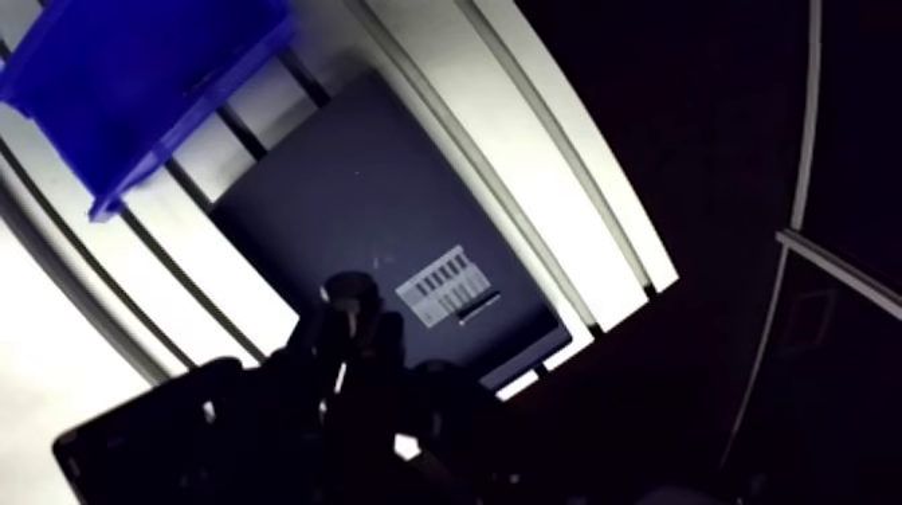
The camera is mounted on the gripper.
The breadth of the white barcode label at pixel 448,282 is about 50 mm.
Straight-line distance, the white barcode label at pixel 448,282 to the blue bin at pixel 126,67: 248 mm.
